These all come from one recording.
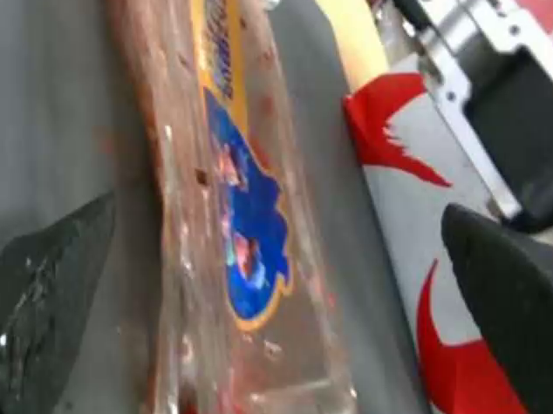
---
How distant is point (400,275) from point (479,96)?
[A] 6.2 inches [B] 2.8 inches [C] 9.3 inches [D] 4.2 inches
[C]
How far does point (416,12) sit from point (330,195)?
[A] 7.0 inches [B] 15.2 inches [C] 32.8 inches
[A]
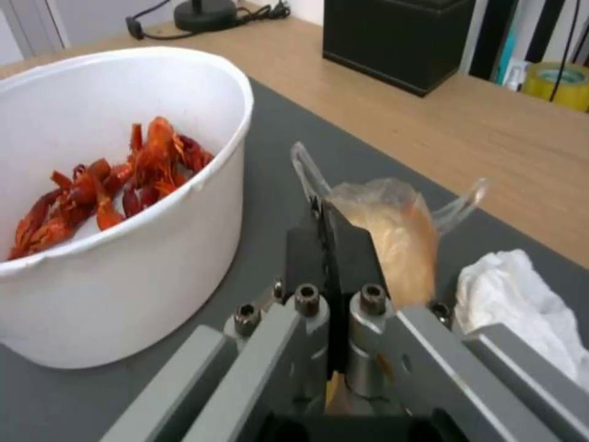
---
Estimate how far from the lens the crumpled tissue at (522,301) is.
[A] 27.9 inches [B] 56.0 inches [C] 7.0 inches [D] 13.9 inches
[C]
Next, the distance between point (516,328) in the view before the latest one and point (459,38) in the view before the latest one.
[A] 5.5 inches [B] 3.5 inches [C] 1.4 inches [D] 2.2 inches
[B]
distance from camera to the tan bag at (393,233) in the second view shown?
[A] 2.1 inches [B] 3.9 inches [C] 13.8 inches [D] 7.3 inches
[D]
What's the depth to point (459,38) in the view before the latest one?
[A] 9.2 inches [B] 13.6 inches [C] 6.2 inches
[C]
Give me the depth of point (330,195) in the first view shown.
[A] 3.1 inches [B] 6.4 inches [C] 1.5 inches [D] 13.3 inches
[D]
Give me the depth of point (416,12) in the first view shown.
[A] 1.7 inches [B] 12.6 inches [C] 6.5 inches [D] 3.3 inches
[C]
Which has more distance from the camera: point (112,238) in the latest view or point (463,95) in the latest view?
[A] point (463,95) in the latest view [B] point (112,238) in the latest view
[A]
